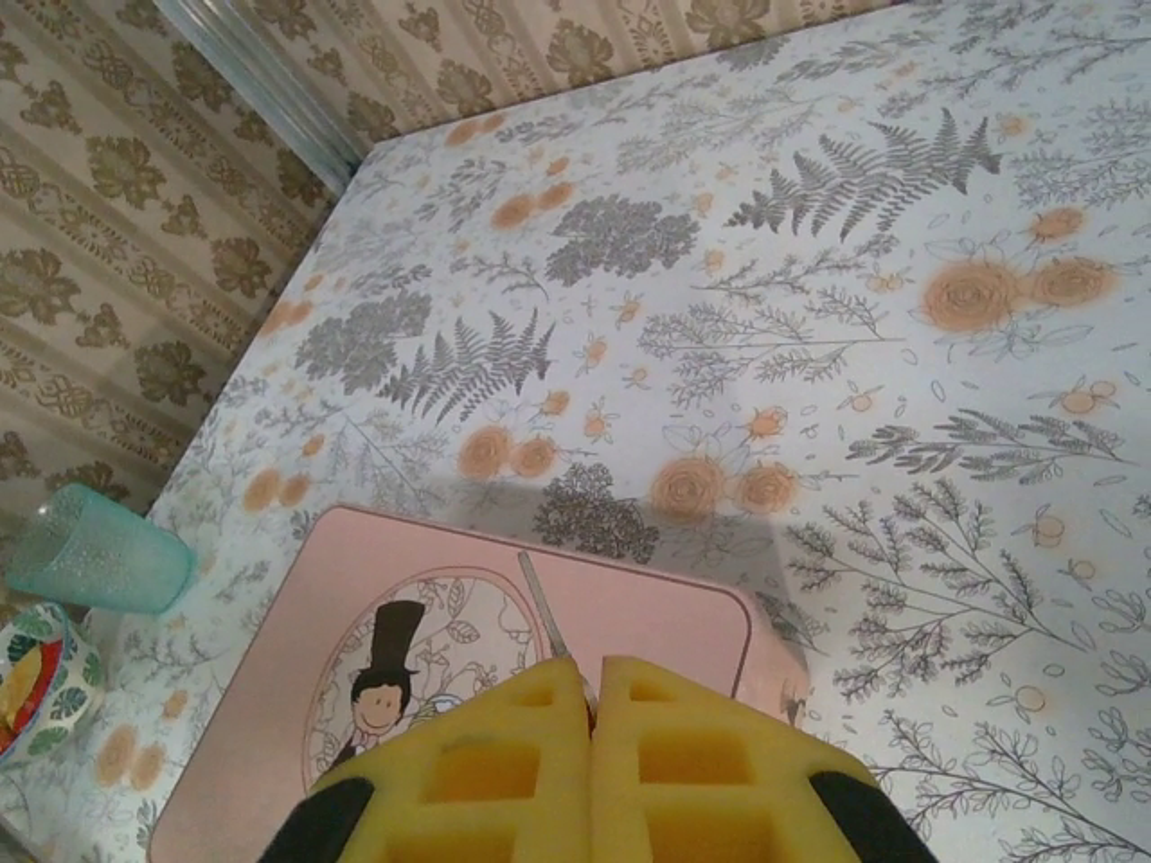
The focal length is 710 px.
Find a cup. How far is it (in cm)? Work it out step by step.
Position in the image: (85, 549)
Edge pixels: (26, 525), (174, 599)
Size in the image = √((174 - 26)² + (599 - 525)²) = 165 px
True size ≈ 11.4 cm
Distance = focal length · true size / size in the image = 710 · 11.4 / 165 = 49.1 cm
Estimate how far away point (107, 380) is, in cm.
66.2
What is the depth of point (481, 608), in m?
0.286
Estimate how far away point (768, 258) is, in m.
0.429
